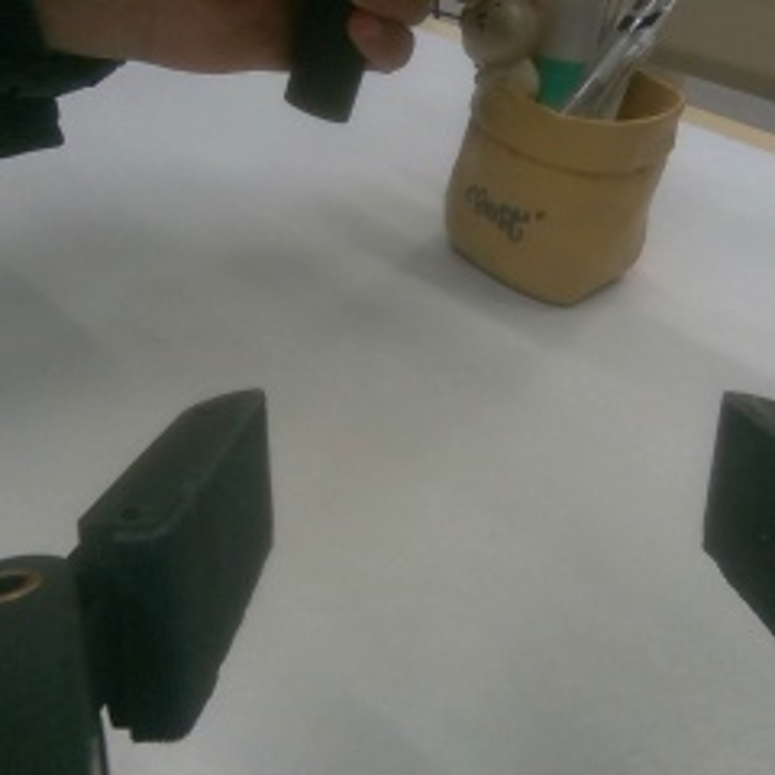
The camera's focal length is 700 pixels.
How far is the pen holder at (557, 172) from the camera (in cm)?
27.3
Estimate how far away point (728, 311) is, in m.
0.296
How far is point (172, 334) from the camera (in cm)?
25.4
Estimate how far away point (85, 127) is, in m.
0.374
